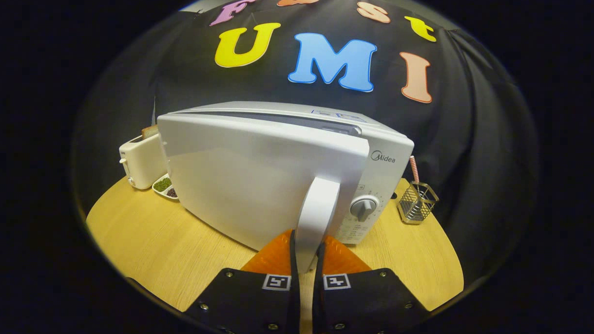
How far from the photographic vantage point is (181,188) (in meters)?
0.230

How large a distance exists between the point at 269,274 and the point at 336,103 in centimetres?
61.0

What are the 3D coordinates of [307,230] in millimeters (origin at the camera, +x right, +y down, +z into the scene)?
(6, 49, 100)

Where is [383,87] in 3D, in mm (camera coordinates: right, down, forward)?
(327, -355, 475)

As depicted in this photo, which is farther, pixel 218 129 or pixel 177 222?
pixel 177 222

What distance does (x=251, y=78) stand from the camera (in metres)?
0.544

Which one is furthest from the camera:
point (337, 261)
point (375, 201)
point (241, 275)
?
point (375, 201)

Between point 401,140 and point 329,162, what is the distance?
112 mm

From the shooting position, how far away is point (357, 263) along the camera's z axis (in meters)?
0.079

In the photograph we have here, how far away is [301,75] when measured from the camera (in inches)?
20.34

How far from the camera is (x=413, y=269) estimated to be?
0.195m

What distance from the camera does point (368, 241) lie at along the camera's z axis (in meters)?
0.286

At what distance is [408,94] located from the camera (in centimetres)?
45.8

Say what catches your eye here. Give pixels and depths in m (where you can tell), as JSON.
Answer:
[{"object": "small white divided dish", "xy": [165, 186]}, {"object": "white vertical handle", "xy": [318, 213], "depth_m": 0.097}, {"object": "striped straw", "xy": [414, 169], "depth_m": 0.340}, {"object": "round wooden worktop", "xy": [151, 247]}, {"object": "white toaster", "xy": [140, 161]}, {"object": "wire mesh holder", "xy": [417, 203]}]

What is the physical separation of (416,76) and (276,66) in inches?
23.11

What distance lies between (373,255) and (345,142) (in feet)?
0.974

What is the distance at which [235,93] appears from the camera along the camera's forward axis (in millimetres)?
579

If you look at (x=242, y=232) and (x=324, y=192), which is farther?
(x=242, y=232)
